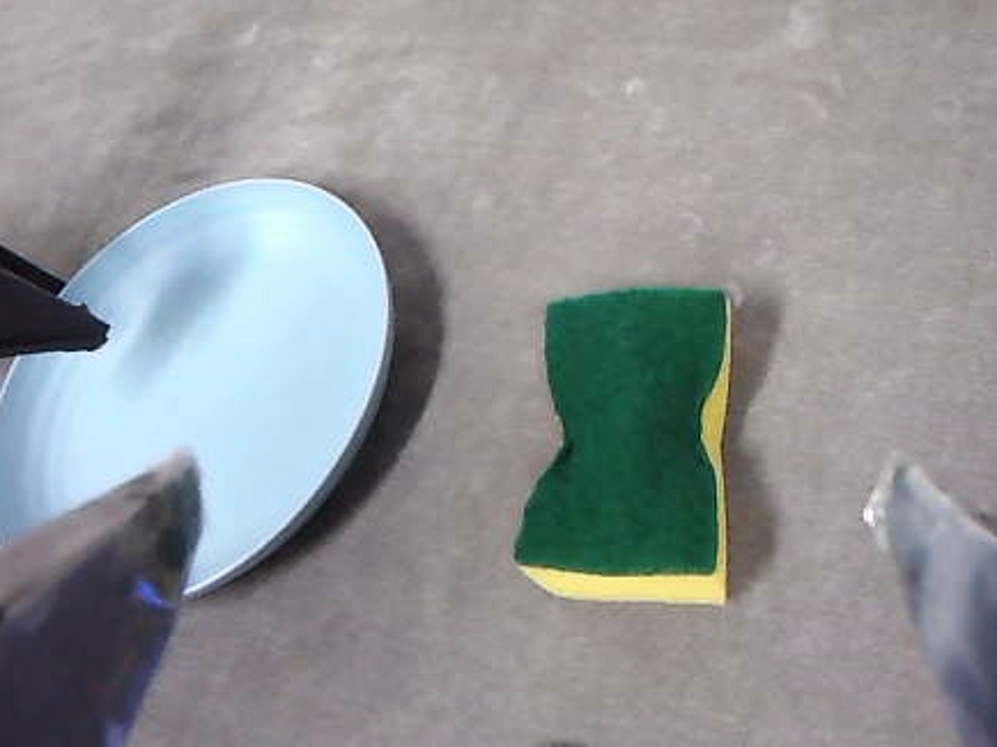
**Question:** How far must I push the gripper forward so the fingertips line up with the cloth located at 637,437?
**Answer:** The approach-axis offset between the TCP and the cloth located at 637,437 is 0.181 m.

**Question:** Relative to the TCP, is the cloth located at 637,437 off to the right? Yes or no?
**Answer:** Yes.

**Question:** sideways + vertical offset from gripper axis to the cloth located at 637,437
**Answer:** Aligning the claw with the cloth located at 637,437 in gripper coordinates takes 0.030 m to the right and 0.097 m down.

